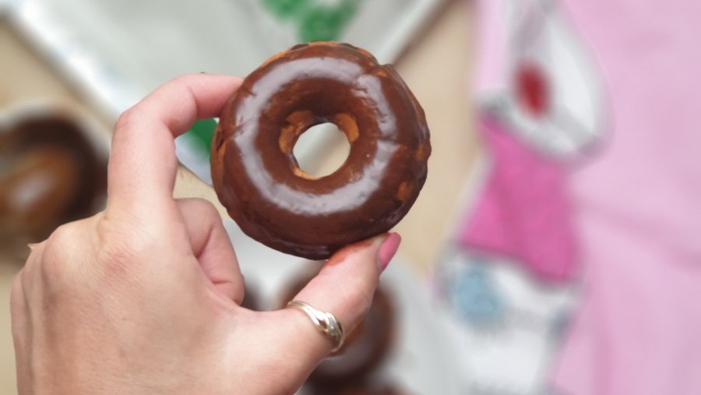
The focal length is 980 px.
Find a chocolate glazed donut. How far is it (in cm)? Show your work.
Location: (298, 109)
Opposite edges: (228, 210), (409, 90)
Size in pixels = sqrt((409 - 228)^2 + (210 - 90)^2) = 217 px
Actual size ≈ 7.2 cm
Depth = focal length * actual size / size in pixels = 980 * 7.2 / 217 = 32.5 cm
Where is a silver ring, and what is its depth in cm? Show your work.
Location: (322, 322)
Opposite edges: (291, 301), (343, 340)
Size in pixels = sqrt((343 - 291)^2 + (340 - 301)^2) = 65 px
Actual size ≈ 2.0 cm
Depth = focal length * actual size / size in pixels = 980 * 2.0 / 65 = 30.2 cm
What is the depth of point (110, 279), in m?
0.29
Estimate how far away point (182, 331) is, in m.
0.29
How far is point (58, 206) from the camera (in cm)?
48.3
